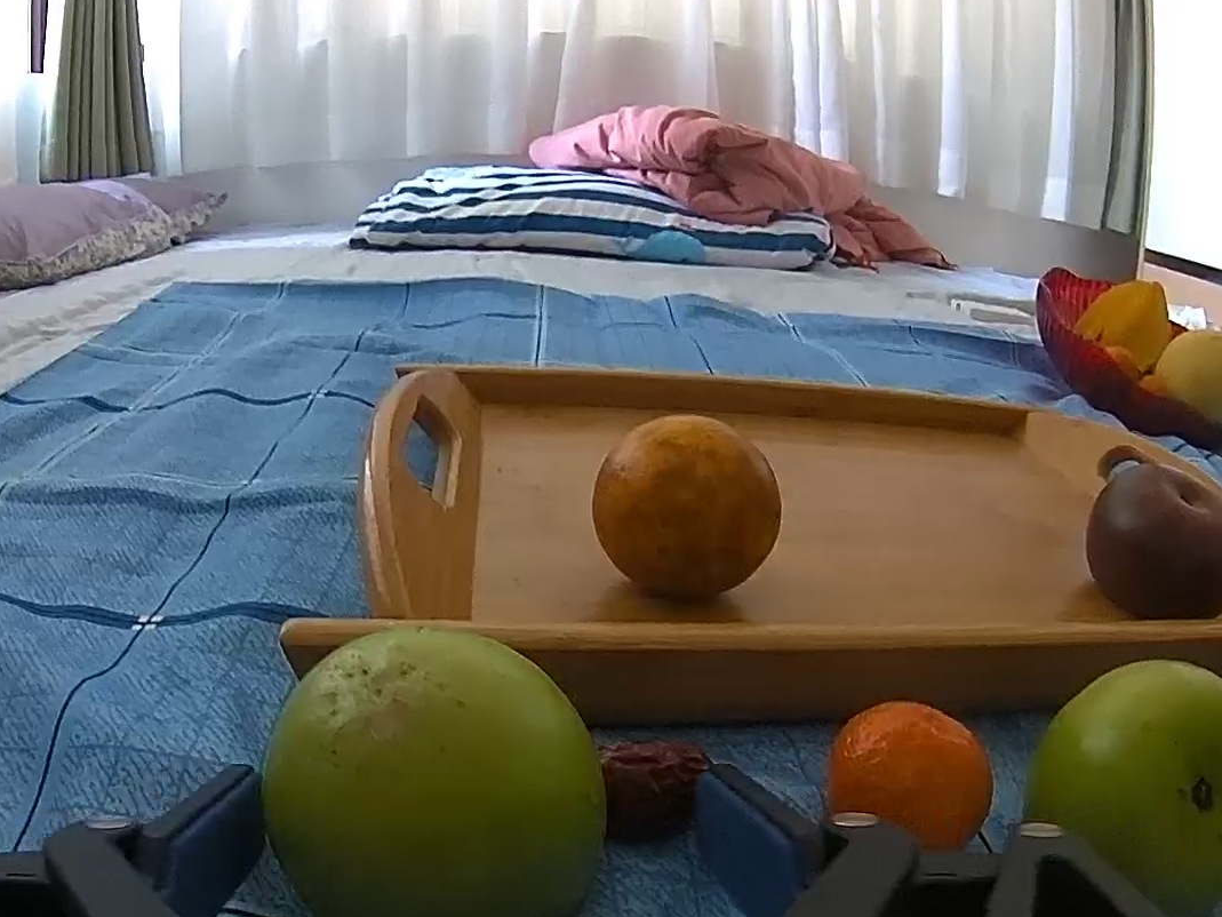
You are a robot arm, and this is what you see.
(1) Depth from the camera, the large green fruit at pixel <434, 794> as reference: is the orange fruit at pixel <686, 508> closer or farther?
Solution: Farther.
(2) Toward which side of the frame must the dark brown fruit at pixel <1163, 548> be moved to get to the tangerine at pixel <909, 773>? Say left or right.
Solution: Left.
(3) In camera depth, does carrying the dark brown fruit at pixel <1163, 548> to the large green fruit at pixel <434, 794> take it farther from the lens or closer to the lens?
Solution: Closer.
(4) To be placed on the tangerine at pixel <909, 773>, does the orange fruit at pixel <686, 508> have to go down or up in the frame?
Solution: Down.
